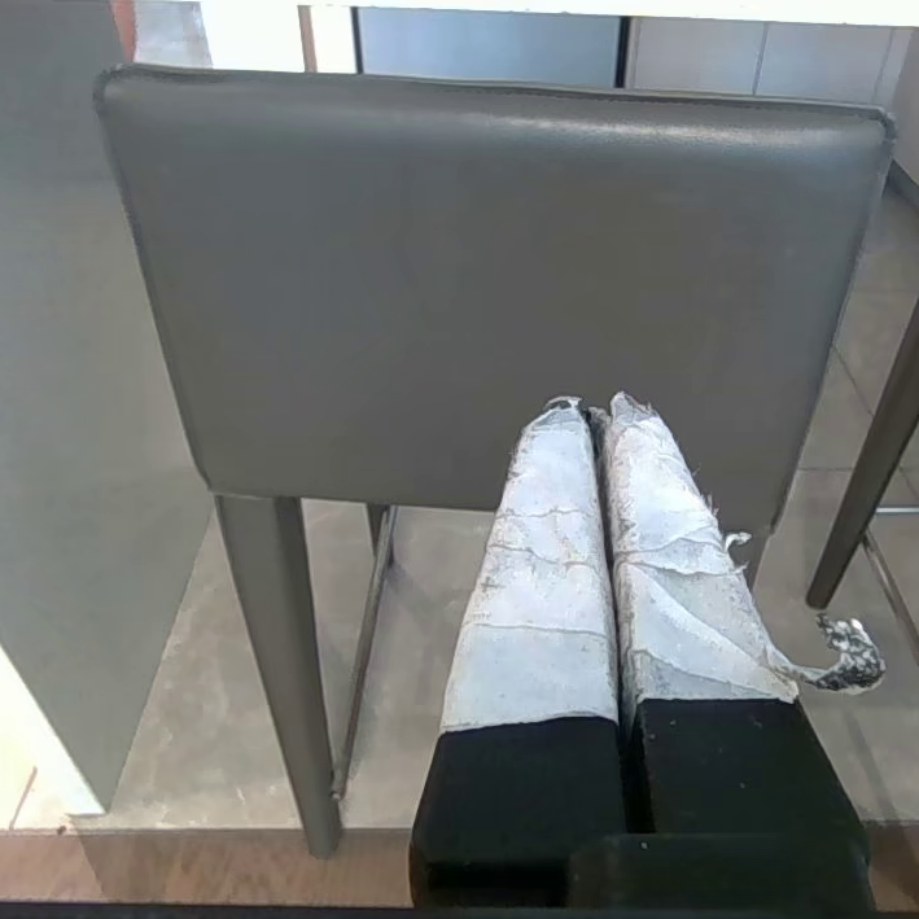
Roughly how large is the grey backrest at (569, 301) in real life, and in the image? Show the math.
Physical span ~ 35.2 cm
Opposite edges: (144, 272), (836, 320)
Span in the image = sqrt((836 - 144)**2 + (320 - 272)**2) = 694 px
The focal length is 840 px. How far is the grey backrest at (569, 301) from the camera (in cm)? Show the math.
Depth = focal length * physical span / span in the image = 840 * 35.2 / 694 = 42.6 cm
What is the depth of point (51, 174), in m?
0.776
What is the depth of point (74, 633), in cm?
83.4
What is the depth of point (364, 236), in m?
0.402
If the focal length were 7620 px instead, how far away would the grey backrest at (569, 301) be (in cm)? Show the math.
Depth = focal length * physical span / span in the image = 7620 * 35.2 / 694 = 386.5 cm
